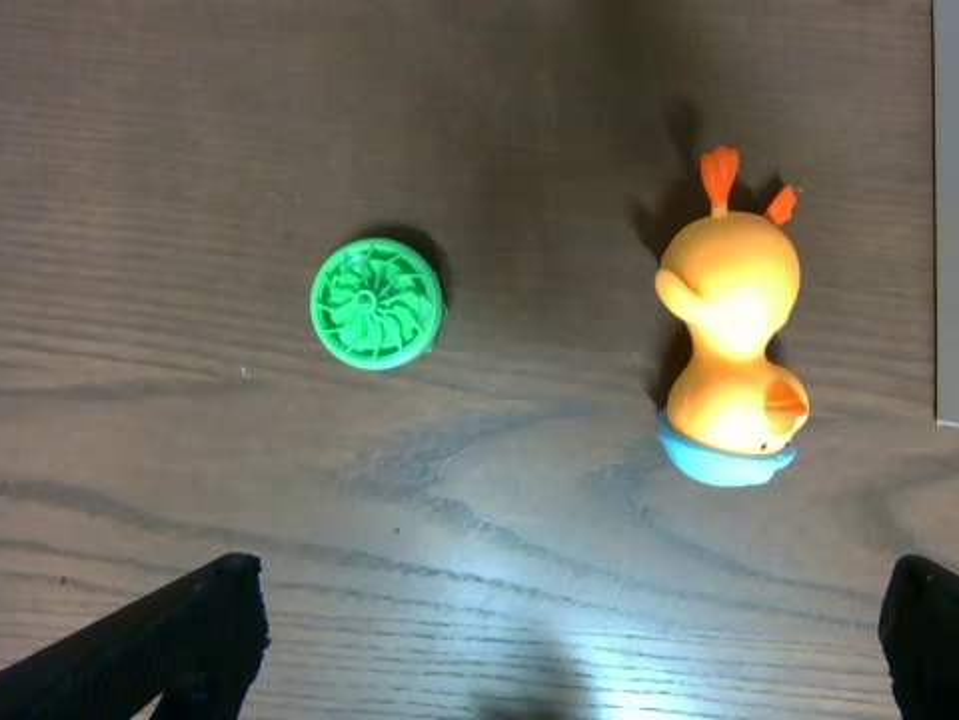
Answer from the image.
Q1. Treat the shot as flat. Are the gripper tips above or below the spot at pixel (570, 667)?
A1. above

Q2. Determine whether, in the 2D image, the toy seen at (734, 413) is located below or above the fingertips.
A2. above

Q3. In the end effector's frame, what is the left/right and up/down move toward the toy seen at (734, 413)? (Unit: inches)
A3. 2.4 in to the right, 1.8 in down

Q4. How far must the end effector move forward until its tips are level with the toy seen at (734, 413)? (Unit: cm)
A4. 13.0 cm

